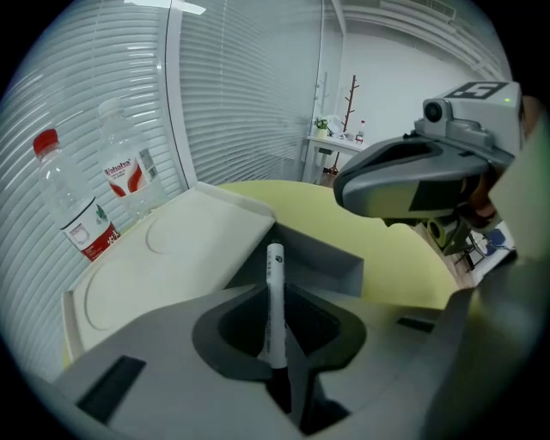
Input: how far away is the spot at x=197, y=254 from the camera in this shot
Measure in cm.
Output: about 10.7 cm
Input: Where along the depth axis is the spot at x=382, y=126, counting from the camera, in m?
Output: about 1.434 m
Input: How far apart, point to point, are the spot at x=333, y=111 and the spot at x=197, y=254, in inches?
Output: about 94.0 in
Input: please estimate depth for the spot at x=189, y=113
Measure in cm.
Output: about 25.8 cm
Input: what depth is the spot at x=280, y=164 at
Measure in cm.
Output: about 83.2 cm
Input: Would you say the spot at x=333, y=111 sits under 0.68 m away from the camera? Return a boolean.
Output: false
